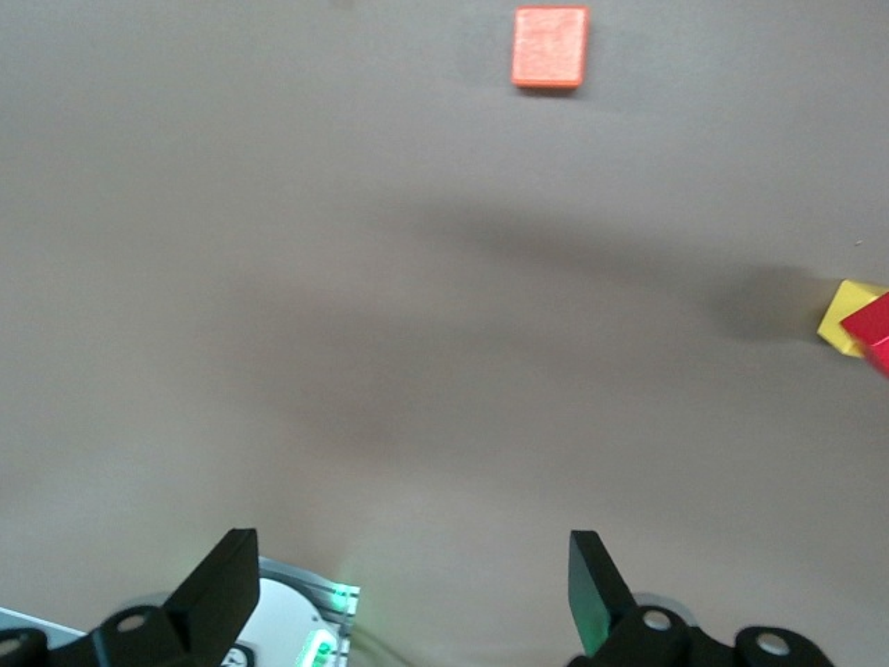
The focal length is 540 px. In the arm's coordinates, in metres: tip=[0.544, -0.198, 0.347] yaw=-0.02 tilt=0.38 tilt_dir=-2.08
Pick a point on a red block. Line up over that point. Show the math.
Red block: pixel (866, 325)
Going straight down, the gripper lands at: (509, 248)
Offset right in the picture ≈ 0.267 m
Offset up in the picture ≈ -0.032 m
Picture right, in the arm's axes = (cos(yaw), sin(yaw)) = (cos(-0.02), sin(-0.02)) = (1.000, -0.020)
Picture up, in the arm's axes = (-sin(yaw), cos(yaw)) = (0.020, 1.000)
Move = offset right * picture right + offset up * picture up = 0.267 * (1.000, -0.020) + (-0.032) * (0.020, 1.000) = (0.266, -0.037) m
New position = tip + move = (0.544, -0.198) + (0.266, -0.037) = (0.810, -0.235) m
Distance to move = sqrt(0.266^2 + (-0.037)^2) = 0.269 m
Already lined up (within 0.02 m)? 0.269 >= 0.02, so no
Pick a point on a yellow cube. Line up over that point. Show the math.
Yellow cube: pixel (853, 295)
Going straight down, the gripper lands at: (509, 248)
Offset right in the picture ≈ 0.281 m
Offset up in the picture ≈ -0.026 m
Picture right, in the arm's axes = (cos(yaw), sin(yaw)) = (cos(-0.02), sin(-0.02)) = (1.000, -0.020)
Picture up, in the arm's axes = (-sin(yaw), cos(yaw)) = (0.020, 1.000)
Move = offset right * picture right + offset up * picture up = 0.281 * (1.000, -0.020) + (-0.026) * (0.020, 1.000) = (0.280, -0.032) m
New position = tip + move = (0.544, -0.198) + (0.280, -0.032) = (0.824, -0.230) m
Distance to move = sqrt(0.280^2 + (-0.032)^2) = 0.282 m
Already lined up (within 0.02 m)? 0.282 >= 0.02, so no
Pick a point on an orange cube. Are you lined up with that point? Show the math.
Orange cube: pixel (550, 31)
Going straight down, the gripper lands at: (509, 248)
Offset right in the picture ≈ 0.029 m
Offset up in the picture ≈ 0.167 m
Picture right, in the arm's axes = (cos(yaw), sin(yaw)) = (cos(-0.02), sin(-0.02)) = (1.000, -0.020)
Picture up, in the arm's axes = (-sin(yaw), cos(yaw)) = (0.020, 1.000)
Move = offset right * picture right + offset up * picture up = 0.029 * (1.000, -0.020) + 0.167 * (0.020, 1.000) = (0.032, 0.166) m
New position = tip + move = (0.544, -0.198) + (0.032, 0.166) = (0.576, -0.032) m
Distance to move = sqrt(0.032^2 + 0.166^2) = 0.169 m
Lined up (within 0.02 m)? 0.169 >= 0.02, so no
